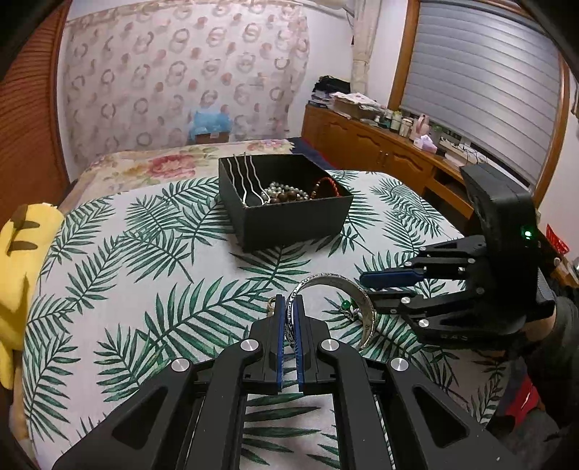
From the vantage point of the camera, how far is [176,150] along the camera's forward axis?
44.08 inches

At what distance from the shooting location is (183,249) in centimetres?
21.8

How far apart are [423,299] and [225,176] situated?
0.233 meters

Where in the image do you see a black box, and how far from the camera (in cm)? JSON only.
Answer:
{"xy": [290, 220], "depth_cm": 22.1}

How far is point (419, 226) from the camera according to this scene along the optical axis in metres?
0.333

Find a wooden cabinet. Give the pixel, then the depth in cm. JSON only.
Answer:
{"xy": [380, 145], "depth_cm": 139.8}

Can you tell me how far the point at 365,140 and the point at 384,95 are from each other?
67.9 cm

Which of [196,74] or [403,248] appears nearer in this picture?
[403,248]

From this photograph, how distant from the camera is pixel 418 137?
129.0 centimetres

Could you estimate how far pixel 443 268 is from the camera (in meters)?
0.165

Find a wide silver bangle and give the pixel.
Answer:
[357,289]

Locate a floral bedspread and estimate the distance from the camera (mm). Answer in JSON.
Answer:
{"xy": [152, 162], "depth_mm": 983}

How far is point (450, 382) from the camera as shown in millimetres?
140

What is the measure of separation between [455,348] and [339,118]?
1995mm

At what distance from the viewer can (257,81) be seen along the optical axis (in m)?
1.637

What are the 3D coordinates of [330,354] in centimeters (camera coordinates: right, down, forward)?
(1.5, 3.9, 7.2)

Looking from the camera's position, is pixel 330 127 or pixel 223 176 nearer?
pixel 223 176

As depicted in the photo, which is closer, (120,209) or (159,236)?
(159,236)

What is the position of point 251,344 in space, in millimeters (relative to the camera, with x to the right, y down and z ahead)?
(-14, 38, 78)

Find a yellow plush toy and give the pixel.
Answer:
[22, 275]

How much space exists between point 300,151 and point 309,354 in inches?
55.35

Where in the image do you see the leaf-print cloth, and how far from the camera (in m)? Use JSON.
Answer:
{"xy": [145, 289], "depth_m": 0.172}

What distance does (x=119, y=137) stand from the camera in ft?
4.485
